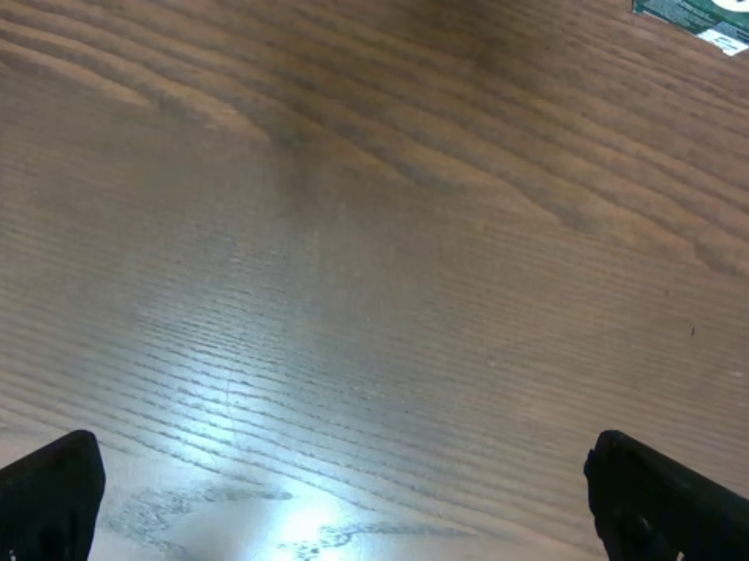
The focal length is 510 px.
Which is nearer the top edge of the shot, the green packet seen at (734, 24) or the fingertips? The green packet seen at (734, 24) is nearer the top of the shot than the fingertips.
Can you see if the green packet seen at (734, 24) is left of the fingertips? no
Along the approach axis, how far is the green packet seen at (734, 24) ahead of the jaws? 20.8 centimetres from the fingertips.
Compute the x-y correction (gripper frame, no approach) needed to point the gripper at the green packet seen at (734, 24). Move the gripper 19.5 centimetres right and 7.8 centimetres up.
